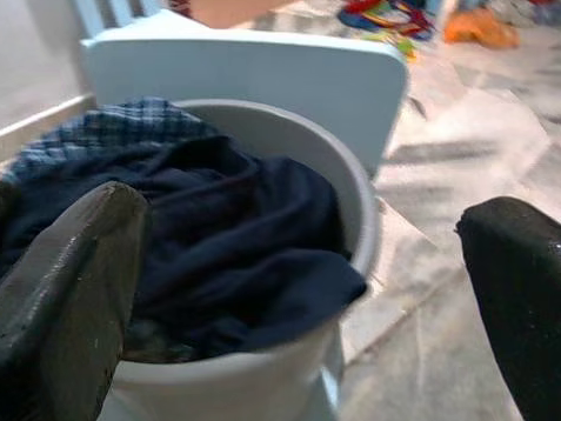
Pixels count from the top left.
how far is the spot at pixel 558,298 from the spot at pixel 151,91 in real life
Approx. 22.3 inches.

how far is the spot at pixel 213,113 from the spot at pixel 545,372 in real life
Approx. 19.8 inches.

how far is the spot at pixel 120,193 from the spot at pixel 296,349 in real life
Approx. 10.2 inches.

